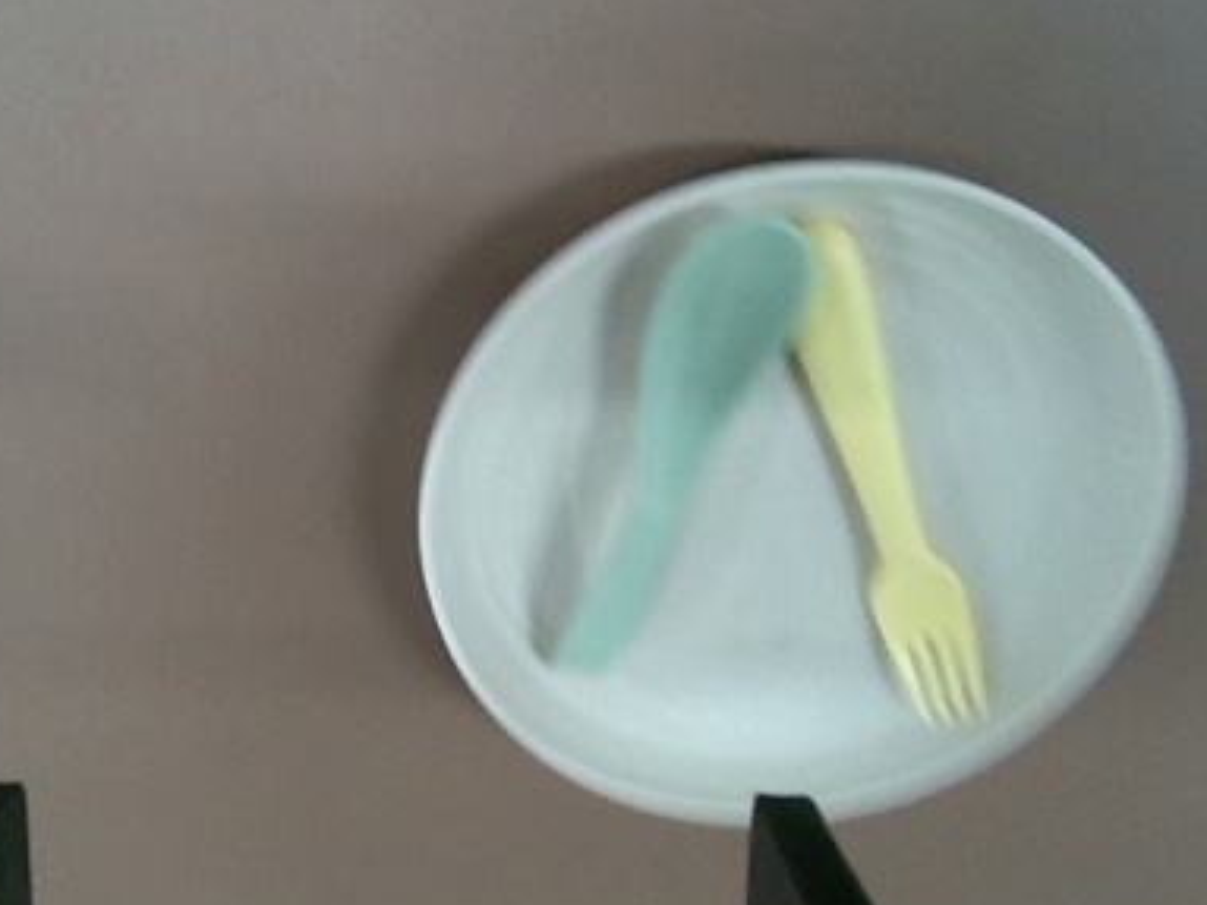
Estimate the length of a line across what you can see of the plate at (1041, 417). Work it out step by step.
True size ~ 20.3 cm
Opposite edges: (421, 514), (1182, 467)
Size in the image = sqrt((1182 - 421)**2 + (514 - 467)**2) = 762 px
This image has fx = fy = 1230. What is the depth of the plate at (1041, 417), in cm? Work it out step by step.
Depth = focal length * true size / size in the image = 1230 * 20.3 / 762 = 32.8 cm
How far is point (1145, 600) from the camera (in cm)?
36.3
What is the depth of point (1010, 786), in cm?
39.2
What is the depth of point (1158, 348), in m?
0.310
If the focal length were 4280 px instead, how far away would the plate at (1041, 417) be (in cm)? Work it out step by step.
Depth = focal length * true size / size in the image = 4280 * 20.3 / 762 = 114.0 cm
